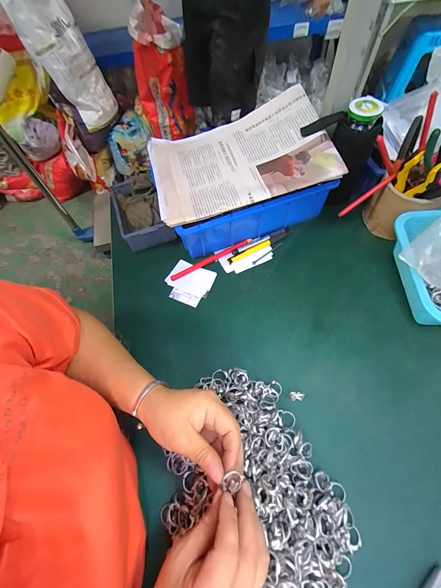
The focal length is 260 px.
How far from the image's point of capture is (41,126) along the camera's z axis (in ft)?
5.578

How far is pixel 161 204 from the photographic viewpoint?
42.3 centimetres

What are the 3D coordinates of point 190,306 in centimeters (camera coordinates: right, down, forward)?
(-5.1, 2.0, 43.9)

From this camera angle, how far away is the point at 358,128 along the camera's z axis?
0.399 metres

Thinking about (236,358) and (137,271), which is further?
(137,271)

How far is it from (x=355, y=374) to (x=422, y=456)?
0.377 ft

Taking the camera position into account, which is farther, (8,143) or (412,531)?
(8,143)

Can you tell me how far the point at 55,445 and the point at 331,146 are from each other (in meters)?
0.503

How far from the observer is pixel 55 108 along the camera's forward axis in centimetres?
171.4

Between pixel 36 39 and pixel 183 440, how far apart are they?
8.375 feet

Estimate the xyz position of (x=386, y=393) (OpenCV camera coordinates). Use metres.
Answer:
(0.228, 0.136, 0.355)

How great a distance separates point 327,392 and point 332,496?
0.381 feet

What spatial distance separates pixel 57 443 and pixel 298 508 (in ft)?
0.851

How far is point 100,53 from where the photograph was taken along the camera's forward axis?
165.7 centimetres

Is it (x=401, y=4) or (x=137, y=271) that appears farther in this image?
(x=401, y=4)

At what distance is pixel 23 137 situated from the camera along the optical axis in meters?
1.659

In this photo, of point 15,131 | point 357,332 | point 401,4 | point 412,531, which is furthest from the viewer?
point 15,131

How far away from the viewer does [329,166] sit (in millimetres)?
394

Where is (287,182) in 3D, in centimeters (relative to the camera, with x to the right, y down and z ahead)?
(10.4, -17.3, 40.2)

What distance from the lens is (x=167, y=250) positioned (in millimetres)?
495

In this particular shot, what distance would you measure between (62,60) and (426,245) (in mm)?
2157

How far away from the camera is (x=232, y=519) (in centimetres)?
21.3

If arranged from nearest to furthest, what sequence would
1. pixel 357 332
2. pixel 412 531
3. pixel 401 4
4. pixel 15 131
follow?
pixel 412 531, pixel 357 332, pixel 401 4, pixel 15 131
